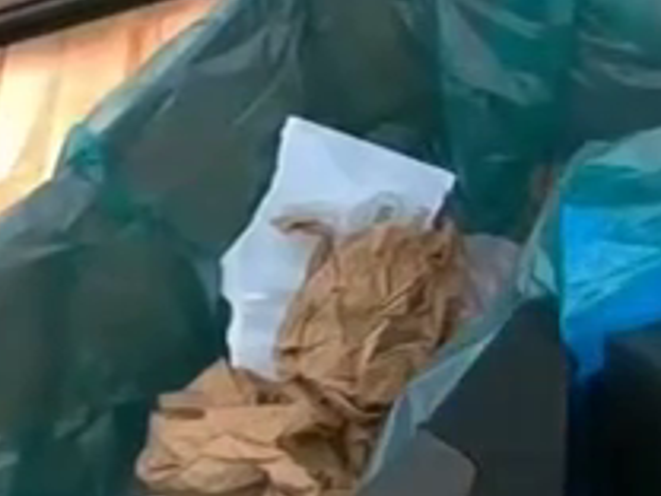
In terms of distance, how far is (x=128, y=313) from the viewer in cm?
28.1

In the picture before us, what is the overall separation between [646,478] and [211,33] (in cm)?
22.2

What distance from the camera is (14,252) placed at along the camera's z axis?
10.20 inches

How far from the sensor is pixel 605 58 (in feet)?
0.817

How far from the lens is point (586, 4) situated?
24.6 cm

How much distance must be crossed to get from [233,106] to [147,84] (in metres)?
0.025

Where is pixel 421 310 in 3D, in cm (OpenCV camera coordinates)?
(2.5, 1.6, 27.3)

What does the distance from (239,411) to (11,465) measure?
0.057m

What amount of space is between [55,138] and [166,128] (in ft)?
1.261

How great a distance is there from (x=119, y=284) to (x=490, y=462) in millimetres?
216

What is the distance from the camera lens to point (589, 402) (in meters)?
0.083

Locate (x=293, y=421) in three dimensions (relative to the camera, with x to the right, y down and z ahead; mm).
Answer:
(-8, 43, 266)

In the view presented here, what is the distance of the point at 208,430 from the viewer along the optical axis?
0.888 feet

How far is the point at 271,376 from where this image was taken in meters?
0.279

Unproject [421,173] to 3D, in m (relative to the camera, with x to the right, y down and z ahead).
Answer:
(0.026, -0.021, 0.289)

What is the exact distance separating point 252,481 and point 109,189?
0.265ft

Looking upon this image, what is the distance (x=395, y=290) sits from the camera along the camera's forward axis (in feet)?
0.904

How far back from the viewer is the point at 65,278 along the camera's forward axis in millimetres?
267
